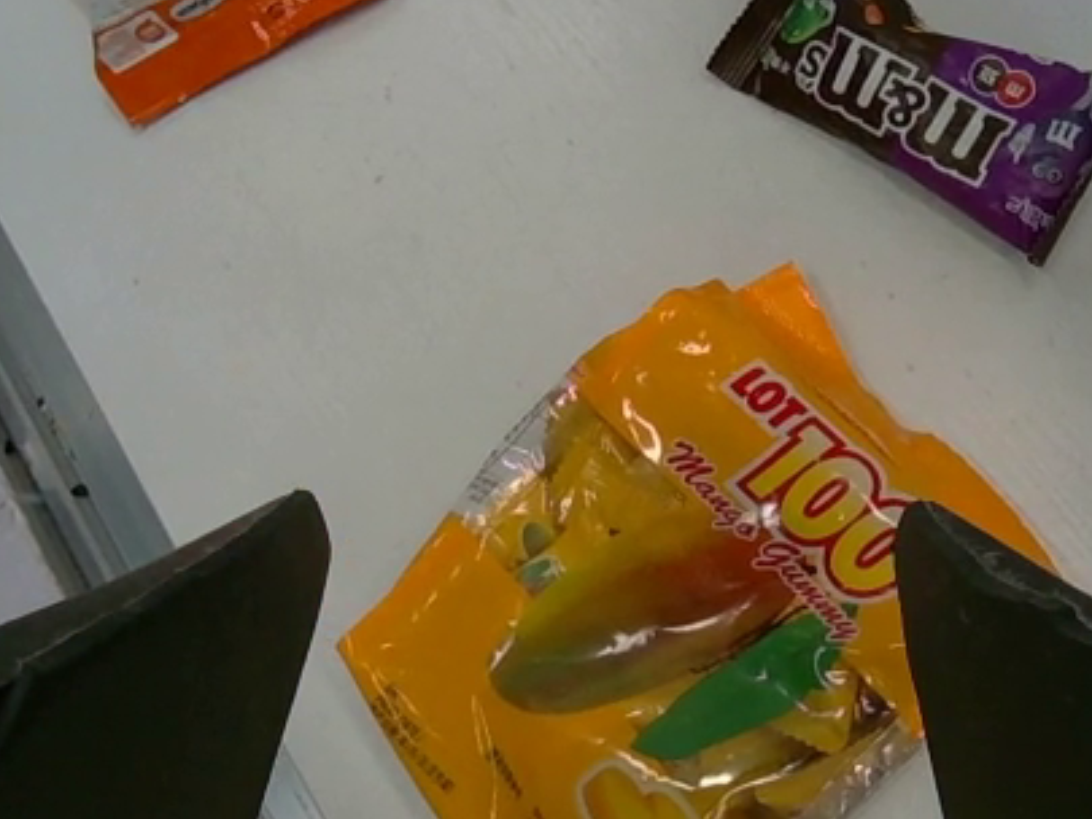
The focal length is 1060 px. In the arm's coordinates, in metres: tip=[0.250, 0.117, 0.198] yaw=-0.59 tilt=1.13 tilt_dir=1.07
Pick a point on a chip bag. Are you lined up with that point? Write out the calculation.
Chip bag: at (637, 682)
Spot straight below the gripper: (722, 587)
Error right in the image ≈ -0.023 m
Error up in the image ≈ -0.024 m
Image right, in the arm's axes = (cos(yaw), sin(yaw)) = (cos(-0.59), sin(-0.59)) = (0.831, -0.556)
Image up, in the arm's axes = (-sin(yaw), cos(yaw)) = (0.556, 0.831)
Move = error right × image right + error up × image up = -0.023 × (0.831, -0.556) + (-0.024) × (0.556, 0.831) = (-0.032, -0.007) m
Target = tip + move = (0.250, 0.117) + (-0.032, -0.007) = (0.218, 0.110) m
Distance to move = √((-0.032)² + (-0.007)²) = 0.033 m
Lined up (within 0.02 m)? 0.033 ≥ 0.02, so no
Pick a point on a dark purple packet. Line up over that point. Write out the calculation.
Dark purple packet: at (1004, 130)
Spot straight below the gripper: (722, 587)
Error right in the image ≈ 0.082 m
Error up in the image ≈ 0.137 m
Image right, in the arm's axes = (cos(yaw), sin(yaw)) = (cos(-0.59), sin(-0.59)) = (0.831, -0.556)
Image up, in the arm's axes = (-sin(yaw), cos(yaw)) = (0.556, 0.831)
Move = error right × image right + error up × image up = 0.082 × (0.831, -0.556) + 0.137 × (0.556, 0.831) = (0.144, 0.068) m
Target = tip + move = (0.250, 0.117) + (0.144, 0.068) = (0.394, 0.185) m
Distance to move = √(0.144² + 0.068²) = 0.159 m
Lined up before moving (within 0.02 m)? 0.159 ≥ 0.02, so no
